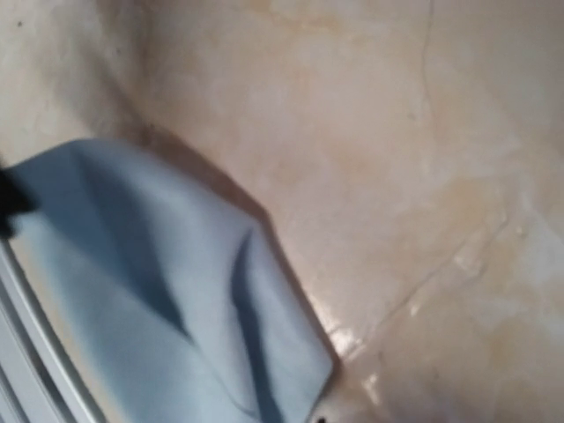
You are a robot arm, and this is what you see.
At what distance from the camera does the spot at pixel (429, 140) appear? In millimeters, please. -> 113 millimeters.
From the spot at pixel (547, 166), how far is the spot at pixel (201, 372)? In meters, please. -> 0.109 meters.
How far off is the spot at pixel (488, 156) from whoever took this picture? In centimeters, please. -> 10.6 centimeters.
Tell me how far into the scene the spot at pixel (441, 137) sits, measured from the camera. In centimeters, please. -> 11.2 centimeters.
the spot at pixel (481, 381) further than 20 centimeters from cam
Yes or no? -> No.
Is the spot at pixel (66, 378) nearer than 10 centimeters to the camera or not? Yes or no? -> No.
